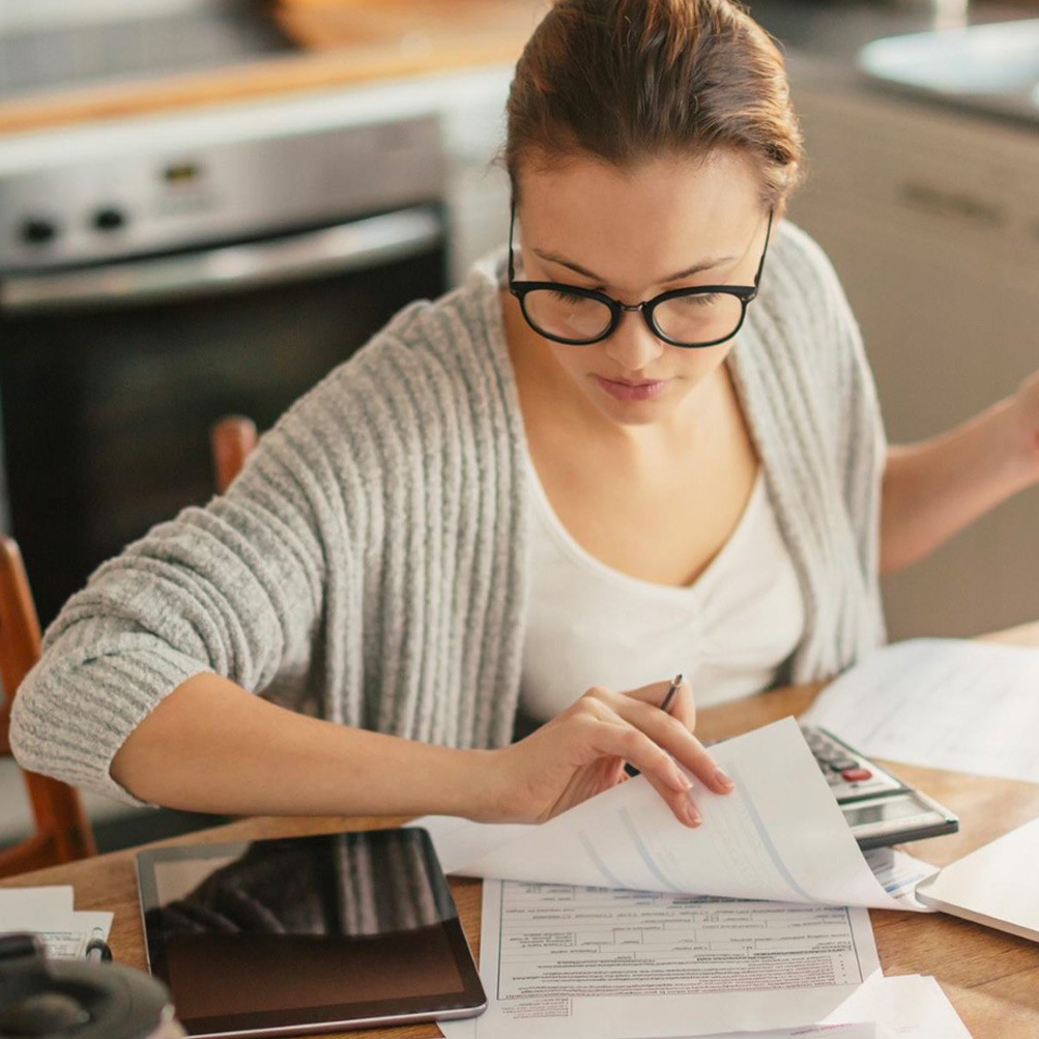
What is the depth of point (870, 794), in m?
1.241
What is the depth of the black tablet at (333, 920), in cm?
112.9
